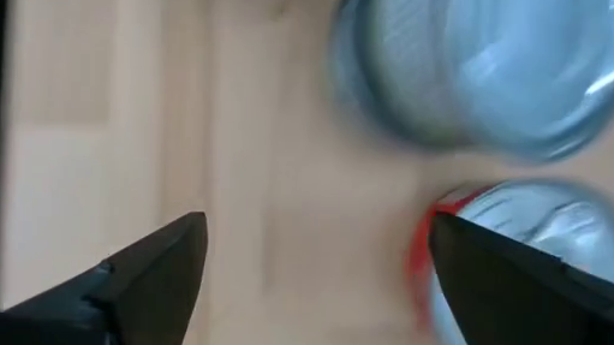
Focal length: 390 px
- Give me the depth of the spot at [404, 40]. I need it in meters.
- 0.119 meters.
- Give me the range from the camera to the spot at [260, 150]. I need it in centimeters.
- 17.9 centimeters.
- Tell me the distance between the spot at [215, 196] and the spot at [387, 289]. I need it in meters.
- 0.089 meters.
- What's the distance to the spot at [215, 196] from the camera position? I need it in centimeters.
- 17.7 centimeters.
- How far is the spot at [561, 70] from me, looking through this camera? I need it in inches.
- 4.5 inches.
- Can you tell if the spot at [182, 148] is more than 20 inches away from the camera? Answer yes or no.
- No.
